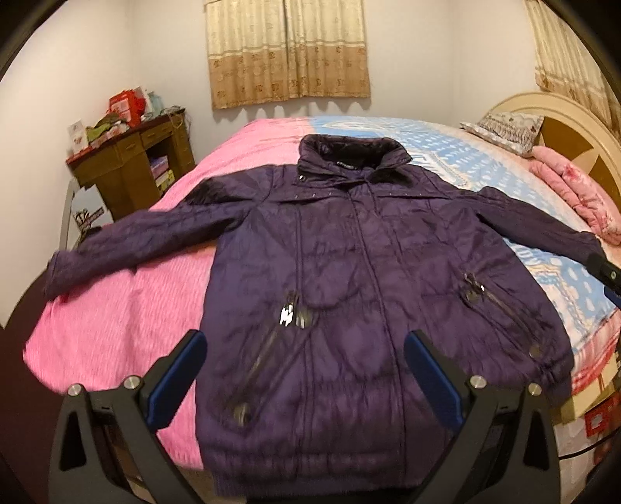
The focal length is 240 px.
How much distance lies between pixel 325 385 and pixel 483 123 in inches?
77.53

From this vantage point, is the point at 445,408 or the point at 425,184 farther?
the point at 425,184

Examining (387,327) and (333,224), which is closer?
(387,327)

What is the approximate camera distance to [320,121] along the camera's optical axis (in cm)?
107.5

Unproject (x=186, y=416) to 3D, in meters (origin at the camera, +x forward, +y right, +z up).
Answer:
(0.167, -0.108, -0.140)

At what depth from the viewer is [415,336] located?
0.097m

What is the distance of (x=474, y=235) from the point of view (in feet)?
0.914

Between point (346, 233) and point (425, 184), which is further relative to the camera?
point (425, 184)

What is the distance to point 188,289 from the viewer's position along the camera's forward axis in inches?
10.49

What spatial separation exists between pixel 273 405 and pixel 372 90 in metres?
2.402

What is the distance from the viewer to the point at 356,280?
0.803 feet

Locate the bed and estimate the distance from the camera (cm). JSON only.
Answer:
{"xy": [128, 322], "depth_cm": 21.9}

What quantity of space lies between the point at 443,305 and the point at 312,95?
2155 mm

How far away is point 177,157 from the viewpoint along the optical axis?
177.2 centimetres

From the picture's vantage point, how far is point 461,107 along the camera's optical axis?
1.628 metres

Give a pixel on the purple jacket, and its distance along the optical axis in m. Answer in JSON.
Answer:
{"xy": [369, 295], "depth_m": 0.230}

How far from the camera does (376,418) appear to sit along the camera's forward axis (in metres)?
0.157

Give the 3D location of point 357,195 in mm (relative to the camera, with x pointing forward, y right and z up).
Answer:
(377, 87, 114)

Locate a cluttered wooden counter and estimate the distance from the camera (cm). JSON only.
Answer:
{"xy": [132, 171], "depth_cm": 122.0}

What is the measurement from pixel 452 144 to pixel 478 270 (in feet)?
2.820
